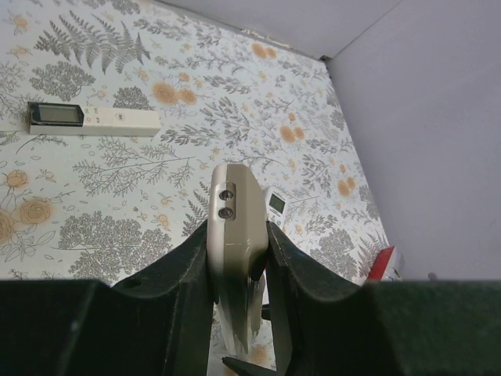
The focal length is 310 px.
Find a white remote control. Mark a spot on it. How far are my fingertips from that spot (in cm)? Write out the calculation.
Where the fingertips would meet: at (241, 228), depth: about 14.9 cm
White remote control: at (49, 117), depth: about 33.7 cm
Ahead = object depth - fingertip depth = 33.7 - 14.9 = 18.8 cm
Right of the fingertips: about -21.4 cm
Down from the fingertips: about -9.9 cm
Straight-line distance = sqrt(ahead^2 + right^2 + down^2) = sqrt(18.8^2 + (-21.4)^2 + (-9.9)^2) = 30.2 cm
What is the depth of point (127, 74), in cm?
44.6
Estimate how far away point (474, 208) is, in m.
0.632
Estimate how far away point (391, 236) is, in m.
0.768
